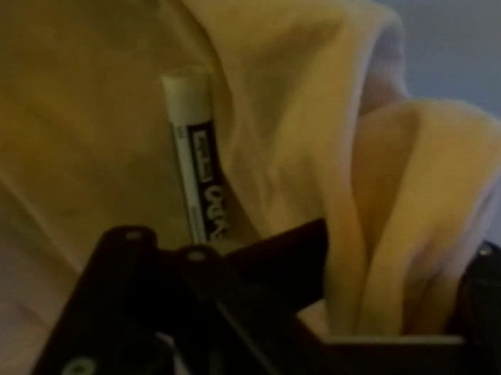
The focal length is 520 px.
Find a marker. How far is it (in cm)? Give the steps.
Pixel: (185, 83)
Opposite edges: (178, 159), (217, 152)
Apparent size = √((217 - 178)² + (159 - 152)²) = 40 px
True size ≈ 1.5 cm
Distance from the camera = focal length · true size / apparent size = 520 · 1.5 / 40 = 19.5 cm
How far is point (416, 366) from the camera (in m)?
0.089
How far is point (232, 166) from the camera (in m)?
0.188
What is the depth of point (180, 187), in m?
0.218
